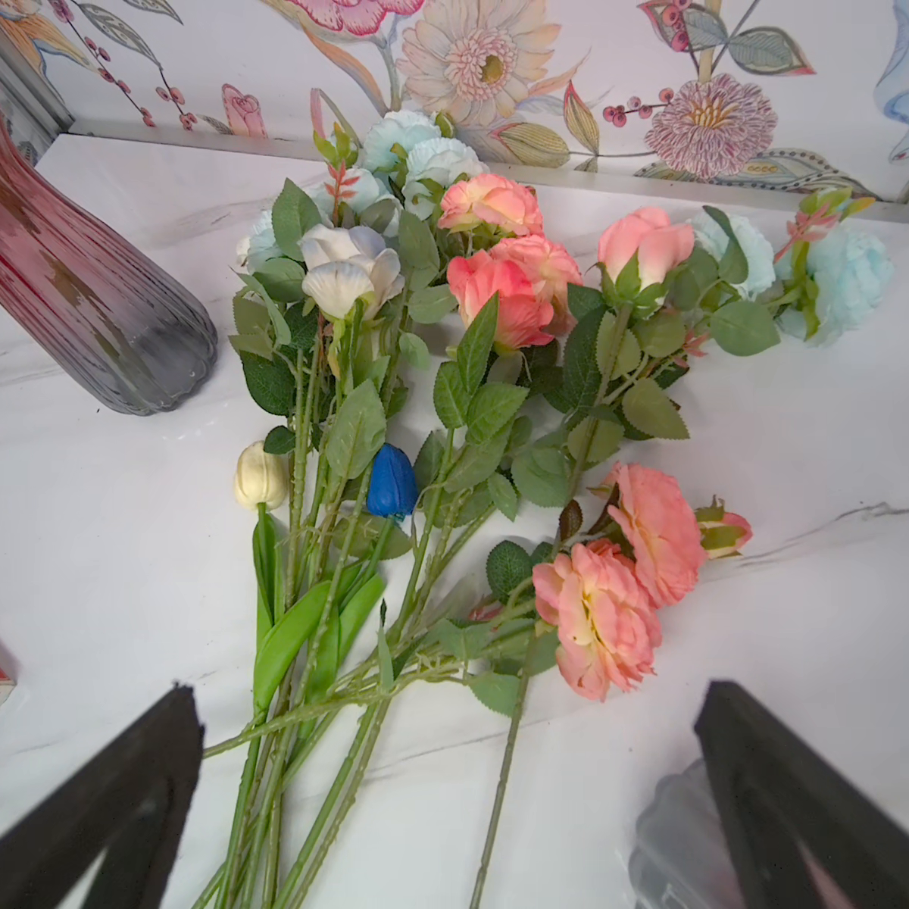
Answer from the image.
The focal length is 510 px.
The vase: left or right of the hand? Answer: left
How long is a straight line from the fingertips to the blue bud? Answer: around 9.1 inches
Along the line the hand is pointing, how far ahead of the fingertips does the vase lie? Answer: around 11.0 inches
